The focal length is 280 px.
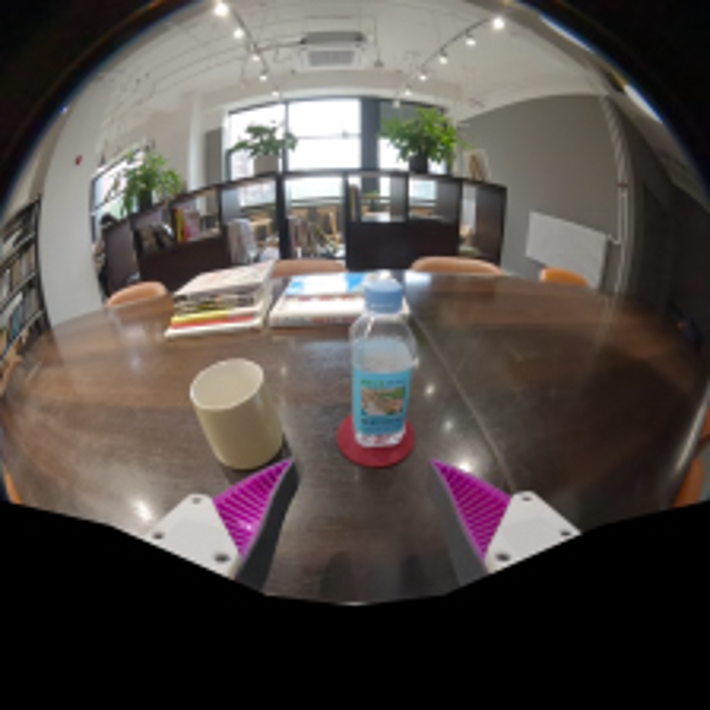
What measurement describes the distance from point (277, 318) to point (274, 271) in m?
0.443

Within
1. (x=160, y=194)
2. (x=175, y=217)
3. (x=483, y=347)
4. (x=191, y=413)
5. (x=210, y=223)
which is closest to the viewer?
(x=191, y=413)

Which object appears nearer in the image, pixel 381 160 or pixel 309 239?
pixel 309 239

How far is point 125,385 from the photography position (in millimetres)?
381

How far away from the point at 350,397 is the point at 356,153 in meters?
6.166

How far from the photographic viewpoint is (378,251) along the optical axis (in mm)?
1647

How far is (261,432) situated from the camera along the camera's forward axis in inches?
10.23

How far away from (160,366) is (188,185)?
5.912m

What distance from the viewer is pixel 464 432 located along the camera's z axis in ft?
1.012

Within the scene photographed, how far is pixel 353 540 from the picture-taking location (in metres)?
0.203

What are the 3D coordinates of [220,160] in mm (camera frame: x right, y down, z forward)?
(-2977, -4263, 4368)

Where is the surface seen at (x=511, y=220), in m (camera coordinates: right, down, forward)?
(2.524, -2.165, 3.568)

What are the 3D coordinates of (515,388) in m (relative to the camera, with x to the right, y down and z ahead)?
(0.245, 0.052, 0.374)

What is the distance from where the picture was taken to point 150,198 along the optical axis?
1.281 metres

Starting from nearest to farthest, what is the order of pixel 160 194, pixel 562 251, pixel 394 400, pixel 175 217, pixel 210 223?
1. pixel 394 400
2. pixel 175 217
3. pixel 160 194
4. pixel 562 251
5. pixel 210 223

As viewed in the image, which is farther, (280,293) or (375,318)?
(280,293)

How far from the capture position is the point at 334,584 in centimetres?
16.5

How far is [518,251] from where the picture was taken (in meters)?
3.610

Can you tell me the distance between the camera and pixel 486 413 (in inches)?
13.12

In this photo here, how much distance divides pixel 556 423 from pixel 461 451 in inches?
6.42

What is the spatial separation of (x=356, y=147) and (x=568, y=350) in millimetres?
6107

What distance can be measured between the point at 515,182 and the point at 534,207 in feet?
2.083

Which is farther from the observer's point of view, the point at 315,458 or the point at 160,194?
the point at 160,194
